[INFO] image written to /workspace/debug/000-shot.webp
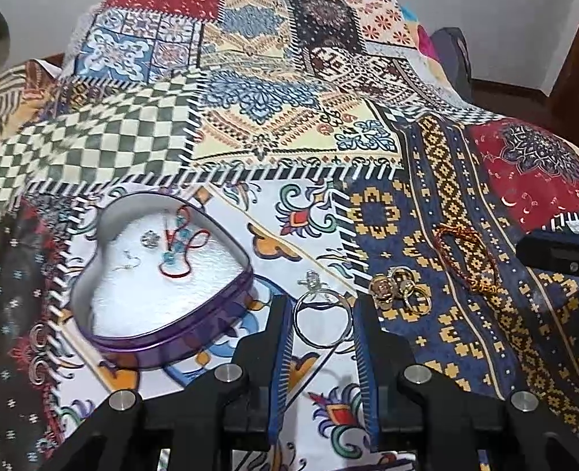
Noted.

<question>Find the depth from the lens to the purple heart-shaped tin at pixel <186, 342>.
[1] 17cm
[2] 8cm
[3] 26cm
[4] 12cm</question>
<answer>[1]</answer>
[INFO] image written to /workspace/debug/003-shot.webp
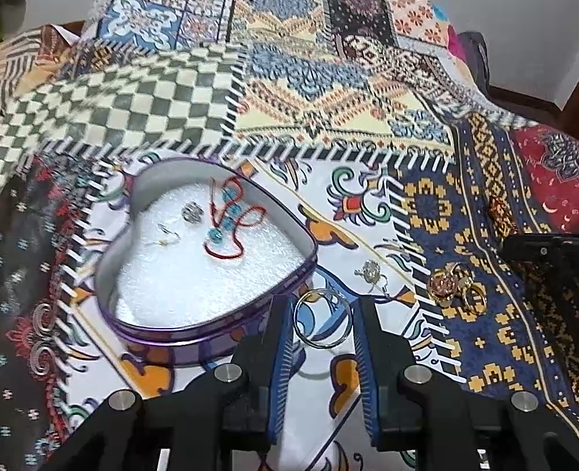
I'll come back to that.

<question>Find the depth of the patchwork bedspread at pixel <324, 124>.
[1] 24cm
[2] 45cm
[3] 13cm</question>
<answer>[1]</answer>
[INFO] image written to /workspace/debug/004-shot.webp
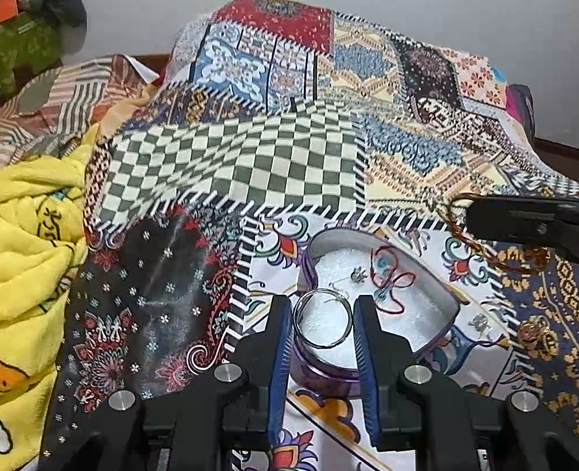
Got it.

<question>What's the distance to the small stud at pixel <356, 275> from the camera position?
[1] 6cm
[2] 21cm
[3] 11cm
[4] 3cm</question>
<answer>[2]</answer>
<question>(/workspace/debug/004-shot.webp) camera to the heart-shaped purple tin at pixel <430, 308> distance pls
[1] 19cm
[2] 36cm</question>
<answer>[1]</answer>
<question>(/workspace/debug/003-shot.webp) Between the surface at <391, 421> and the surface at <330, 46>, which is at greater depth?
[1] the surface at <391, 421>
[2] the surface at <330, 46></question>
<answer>[2]</answer>
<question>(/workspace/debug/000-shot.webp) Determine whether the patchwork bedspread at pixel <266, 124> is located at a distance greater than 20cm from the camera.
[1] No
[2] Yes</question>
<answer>[2]</answer>
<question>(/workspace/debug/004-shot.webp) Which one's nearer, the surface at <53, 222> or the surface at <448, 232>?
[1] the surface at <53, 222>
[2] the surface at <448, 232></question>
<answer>[2]</answer>
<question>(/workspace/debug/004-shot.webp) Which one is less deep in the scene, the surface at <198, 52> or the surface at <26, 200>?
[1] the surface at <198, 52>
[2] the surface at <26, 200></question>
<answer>[2]</answer>
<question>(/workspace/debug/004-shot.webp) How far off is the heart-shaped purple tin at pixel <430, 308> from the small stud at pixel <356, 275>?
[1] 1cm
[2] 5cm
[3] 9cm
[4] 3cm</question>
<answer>[2]</answer>
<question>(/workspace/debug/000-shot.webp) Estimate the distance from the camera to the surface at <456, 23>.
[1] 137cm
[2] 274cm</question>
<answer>[1]</answer>
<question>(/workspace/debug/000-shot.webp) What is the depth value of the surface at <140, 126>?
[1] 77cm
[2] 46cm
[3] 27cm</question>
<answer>[3]</answer>
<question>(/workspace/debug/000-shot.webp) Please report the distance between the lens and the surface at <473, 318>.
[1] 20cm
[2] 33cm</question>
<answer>[1]</answer>
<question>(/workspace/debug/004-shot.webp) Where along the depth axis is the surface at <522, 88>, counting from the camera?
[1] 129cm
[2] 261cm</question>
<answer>[1]</answer>
